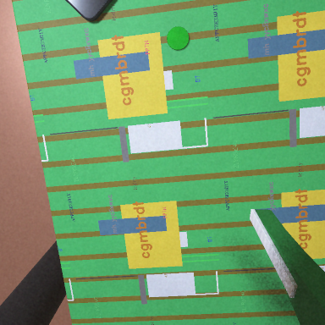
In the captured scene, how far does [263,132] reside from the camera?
33.8 centimetres

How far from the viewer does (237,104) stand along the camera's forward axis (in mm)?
334

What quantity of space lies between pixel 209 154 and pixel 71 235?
0.649ft

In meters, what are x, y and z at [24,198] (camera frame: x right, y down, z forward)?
(-0.489, 0.128, 1.069)

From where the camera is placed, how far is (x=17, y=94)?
0.992 m

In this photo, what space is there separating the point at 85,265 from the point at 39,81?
0.231 metres

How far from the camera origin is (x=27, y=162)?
1.040 meters

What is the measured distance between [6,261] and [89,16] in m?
1.093

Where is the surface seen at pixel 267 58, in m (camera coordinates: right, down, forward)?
(0.111, -0.110, 0.322)

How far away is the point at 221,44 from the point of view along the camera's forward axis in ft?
1.055

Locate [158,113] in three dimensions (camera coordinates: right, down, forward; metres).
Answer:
(-0.005, -0.055, 0.341)

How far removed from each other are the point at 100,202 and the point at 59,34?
195 mm

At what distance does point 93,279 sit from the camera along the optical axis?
389mm

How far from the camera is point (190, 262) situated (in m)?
0.377

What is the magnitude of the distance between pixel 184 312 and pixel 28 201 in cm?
84.6

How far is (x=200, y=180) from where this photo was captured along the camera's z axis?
354 millimetres

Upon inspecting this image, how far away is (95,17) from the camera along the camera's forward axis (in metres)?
0.316
